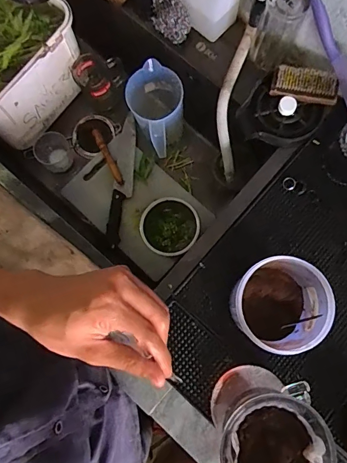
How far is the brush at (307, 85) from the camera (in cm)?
63.5
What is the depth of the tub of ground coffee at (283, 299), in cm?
54.4
